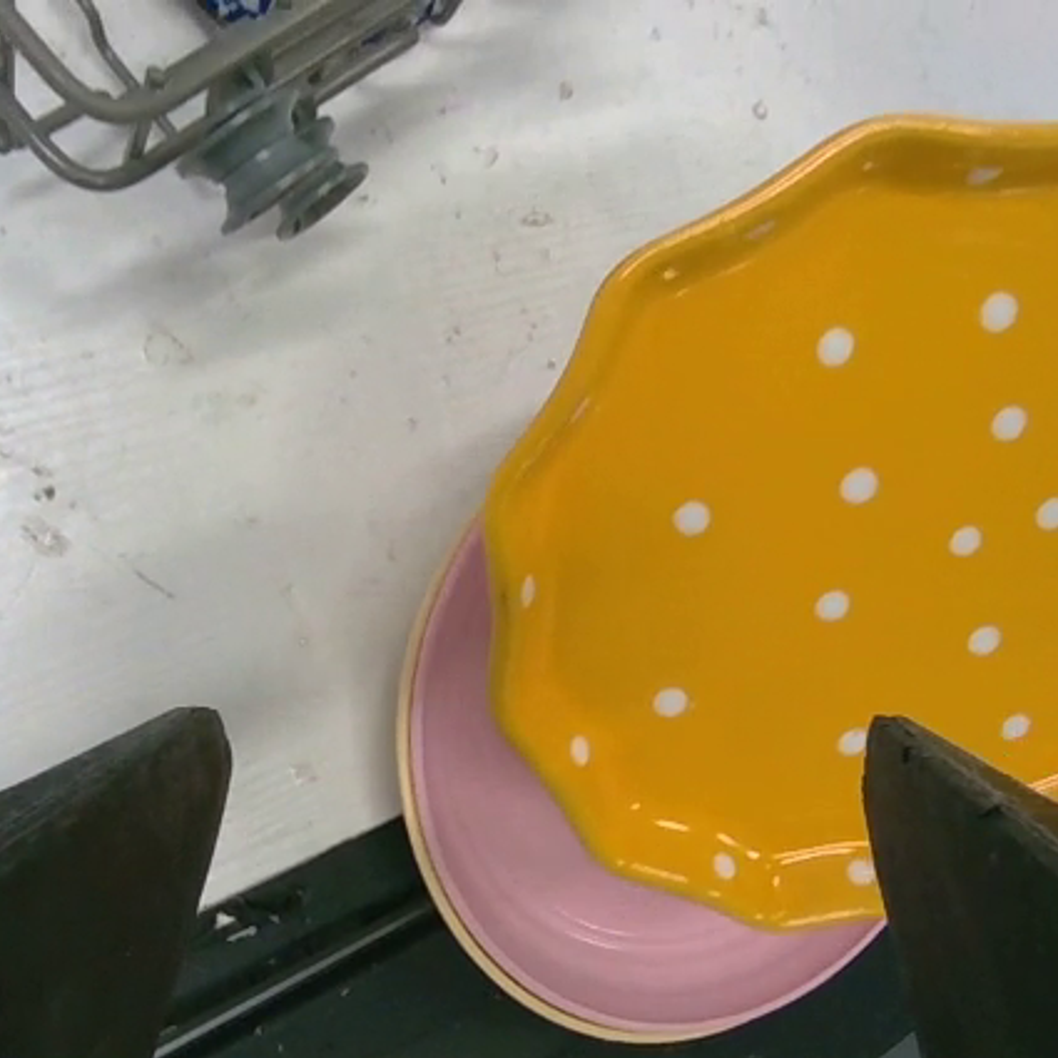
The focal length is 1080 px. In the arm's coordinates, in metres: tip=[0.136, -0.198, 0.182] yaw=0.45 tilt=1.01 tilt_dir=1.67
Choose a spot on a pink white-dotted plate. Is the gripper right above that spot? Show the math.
Pink white-dotted plate: at (633, 964)
Going straight down, the gripper lands at: (263, 688)
Gap right in the image: about 0.112 m
Gap up in the image: about -0.086 m
Image right, in the arm's axes = (cos(yaw), sin(yaw)) = (cos(0.45), sin(0.45)) = (0.900, 0.435)
Image up, in the arm's axes = (-sin(yaw), cos(yaw)) = (-0.435, 0.900)
Move = gap right * image right + gap up * image up = 0.112 * (0.900, 0.435) + (-0.086) * (-0.435, 0.900) = (0.138, -0.029) m
Target = tip + move = (0.136, -0.198) + (0.138, -0.029) = (0.274, -0.227) m
Distance to move = sqrt(0.138^2 + (-0.029)^2) = 0.141 m
Lined up (within 0.02 m)? 0.141 >= 0.02, so no
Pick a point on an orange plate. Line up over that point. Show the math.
Orange plate: at (807, 548)
Going straight down, the gripper lands at: (263, 688)
Gap right in the image: about 0.096 m
Gap up in the image: about 0.035 m
Image right, in the arm's axes = (cos(yaw), sin(yaw)) = (cos(0.45), sin(0.45)) = (0.900, 0.435)
Image up, in the arm's axes = (-sin(yaw), cos(yaw)) = (-0.435, 0.900)
Move = gap right * image right + gap up * image up = 0.096 * (0.900, 0.435) + 0.035 * (-0.435, 0.900) = (0.071, 0.073) m
Target = tip + move = (0.136, -0.198) + (0.071, 0.073) = (0.207, -0.125) m
Distance to move = sqrt(0.071^2 + 0.073^2) = 0.102 m
Lined up before moving (within 0.02 m)? 0.102 >= 0.02, so no
